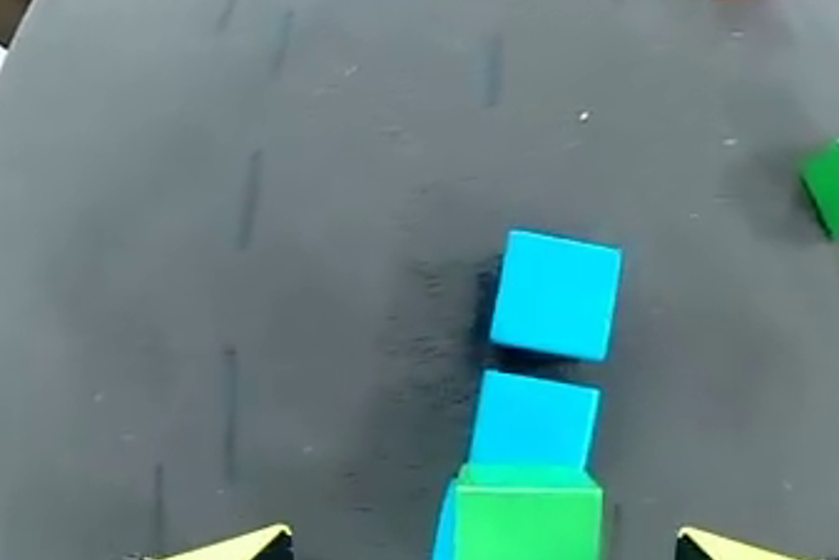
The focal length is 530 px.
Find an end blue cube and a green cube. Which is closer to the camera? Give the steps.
End blue cube: pixel (561, 282), depth ≈ 13.3 cm
Green cube: pixel (526, 521), depth ≈ 10.2 cm
Depths: 10.2 < 13.3
Closer: green cube
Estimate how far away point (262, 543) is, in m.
0.094
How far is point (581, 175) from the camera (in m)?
0.165
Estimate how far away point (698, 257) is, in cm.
16.2
